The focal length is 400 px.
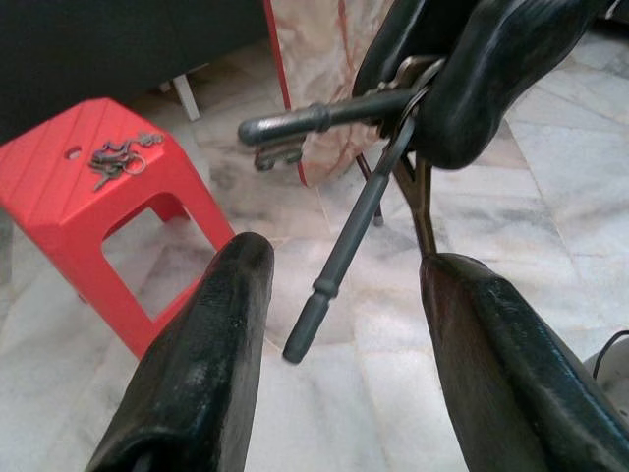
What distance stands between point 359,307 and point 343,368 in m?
0.153

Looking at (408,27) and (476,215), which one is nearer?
(408,27)

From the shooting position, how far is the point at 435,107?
0.107m

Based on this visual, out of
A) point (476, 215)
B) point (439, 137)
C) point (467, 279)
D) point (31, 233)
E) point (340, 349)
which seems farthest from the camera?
point (476, 215)

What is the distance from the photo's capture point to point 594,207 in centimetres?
108.0

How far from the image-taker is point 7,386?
0.905 m

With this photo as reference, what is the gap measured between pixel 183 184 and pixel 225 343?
2.357 feet

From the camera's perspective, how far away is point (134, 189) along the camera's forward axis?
65.7cm

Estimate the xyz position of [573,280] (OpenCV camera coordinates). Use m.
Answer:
(0.610, 0.107, 0.953)

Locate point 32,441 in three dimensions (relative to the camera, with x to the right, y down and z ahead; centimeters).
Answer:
(-59.8, 42.9, 83.3)

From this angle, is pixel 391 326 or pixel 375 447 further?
pixel 391 326

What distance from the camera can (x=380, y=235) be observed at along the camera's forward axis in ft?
3.576

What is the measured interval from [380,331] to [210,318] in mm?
901

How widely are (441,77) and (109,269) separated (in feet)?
2.236

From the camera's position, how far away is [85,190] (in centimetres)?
62.6

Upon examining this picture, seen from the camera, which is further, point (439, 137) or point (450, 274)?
point (439, 137)

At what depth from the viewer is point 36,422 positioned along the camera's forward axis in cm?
85.4

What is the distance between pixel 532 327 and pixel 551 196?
48.54 inches

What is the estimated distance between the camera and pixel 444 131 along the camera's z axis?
0.107 m

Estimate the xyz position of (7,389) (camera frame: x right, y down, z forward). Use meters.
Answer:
(-0.705, 0.349, 0.900)

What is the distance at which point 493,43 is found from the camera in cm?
9.8

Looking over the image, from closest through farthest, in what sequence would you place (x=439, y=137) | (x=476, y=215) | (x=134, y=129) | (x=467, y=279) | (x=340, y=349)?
1. (x=467, y=279)
2. (x=439, y=137)
3. (x=134, y=129)
4. (x=340, y=349)
5. (x=476, y=215)

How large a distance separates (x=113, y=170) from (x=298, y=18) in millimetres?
387
